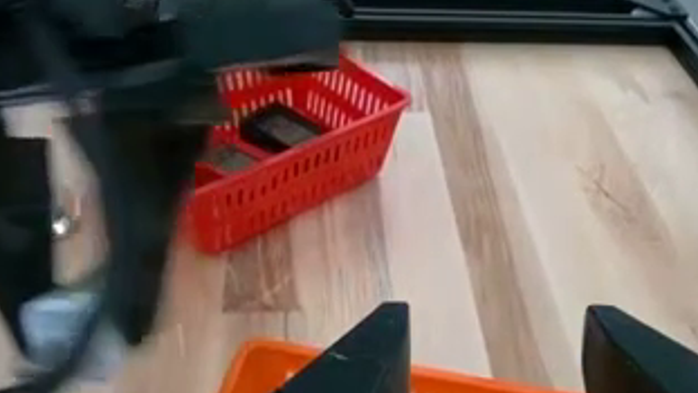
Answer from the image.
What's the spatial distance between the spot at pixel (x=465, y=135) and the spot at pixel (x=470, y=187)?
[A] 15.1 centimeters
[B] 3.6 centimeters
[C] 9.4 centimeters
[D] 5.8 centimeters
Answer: D
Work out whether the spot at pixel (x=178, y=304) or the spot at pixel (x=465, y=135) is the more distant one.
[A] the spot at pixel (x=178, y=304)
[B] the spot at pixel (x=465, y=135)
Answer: B
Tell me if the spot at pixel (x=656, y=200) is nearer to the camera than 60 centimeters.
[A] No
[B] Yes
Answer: B
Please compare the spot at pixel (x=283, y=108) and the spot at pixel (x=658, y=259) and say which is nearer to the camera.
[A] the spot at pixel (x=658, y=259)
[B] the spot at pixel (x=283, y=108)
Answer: A
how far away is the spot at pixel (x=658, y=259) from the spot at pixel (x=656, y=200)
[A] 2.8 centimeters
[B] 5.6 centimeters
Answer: B
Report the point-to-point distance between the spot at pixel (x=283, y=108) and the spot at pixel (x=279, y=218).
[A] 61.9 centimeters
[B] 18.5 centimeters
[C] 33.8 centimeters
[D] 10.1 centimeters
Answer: D
